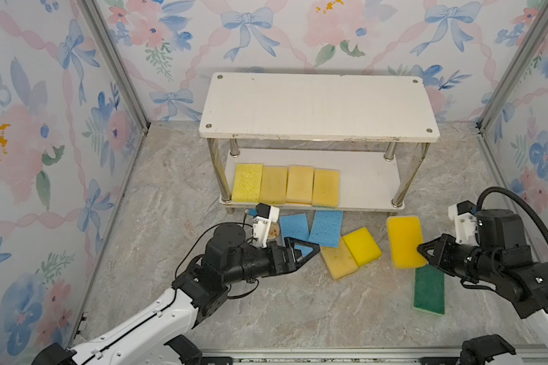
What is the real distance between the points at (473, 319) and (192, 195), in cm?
79.7
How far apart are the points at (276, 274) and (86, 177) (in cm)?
59.7
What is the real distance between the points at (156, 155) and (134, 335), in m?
0.727
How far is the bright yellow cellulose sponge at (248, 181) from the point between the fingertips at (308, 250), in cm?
30.8
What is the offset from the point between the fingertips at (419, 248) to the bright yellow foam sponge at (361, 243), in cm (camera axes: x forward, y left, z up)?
16.5, 9.5, -2.8
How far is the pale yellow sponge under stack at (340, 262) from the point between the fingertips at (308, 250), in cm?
18.1
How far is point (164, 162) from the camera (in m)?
1.124
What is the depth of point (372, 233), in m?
0.970
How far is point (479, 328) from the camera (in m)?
0.821
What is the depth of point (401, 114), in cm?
77.4
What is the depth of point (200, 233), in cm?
97.1
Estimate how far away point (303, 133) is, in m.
0.731
